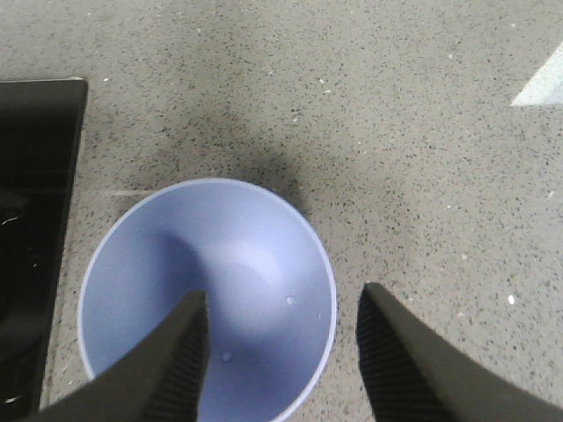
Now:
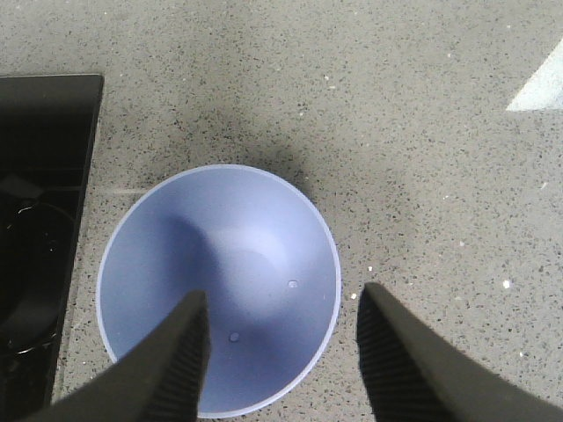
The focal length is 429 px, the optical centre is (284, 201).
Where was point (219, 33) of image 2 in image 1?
[208, 35]
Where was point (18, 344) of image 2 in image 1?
[2, 365]
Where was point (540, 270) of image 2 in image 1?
[547, 284]
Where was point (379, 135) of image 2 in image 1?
[377, 142]
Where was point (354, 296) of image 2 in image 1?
[351, 312]
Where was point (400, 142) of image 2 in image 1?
[399, 150]
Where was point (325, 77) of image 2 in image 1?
[320, 81]
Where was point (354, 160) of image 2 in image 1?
[350, 168]
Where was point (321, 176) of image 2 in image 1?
[316, 185]
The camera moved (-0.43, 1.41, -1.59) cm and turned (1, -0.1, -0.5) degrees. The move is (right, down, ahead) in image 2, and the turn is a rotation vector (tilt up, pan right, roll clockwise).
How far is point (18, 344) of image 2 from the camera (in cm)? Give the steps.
Same point in image 1: (2, 365)
Lens distortion: small
Corrected for the turn = (2, 365) rotated by (-1, 0.1, 0.5) degrees = (0, 371)
Parallax in y = 371 - 344 = 27 px
Pixels from centre = 371 - 201 = 170 px
Depth = (focal length * move down - pixels from centre * move ahead) / parallax = (429 * 1.41 - 170 * (-1.59)) / 27 = (604.89 - (-270.3)) / 27 = 875.19 / 27 = 32.4 cm
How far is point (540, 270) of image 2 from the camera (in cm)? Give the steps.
Same point in image 1: (547, 284)
Lens distortion: small
Corrected for the turn = (547, 284) rotated by (-1, 0.1, 0.5) degrees = (548, 294)
Parallax in y = 294 - 270 = 24 px
Pixels from centre = 294 - 201 = 93 px
Depth = (focal length * move down - pixels from centre * move ahead) / parallax = (429 * 1.41 - 93 * (-1.59)) / 24 = (604.89 - (-147.87)) / 24 = 752.76 / 24 = 31.4 cm
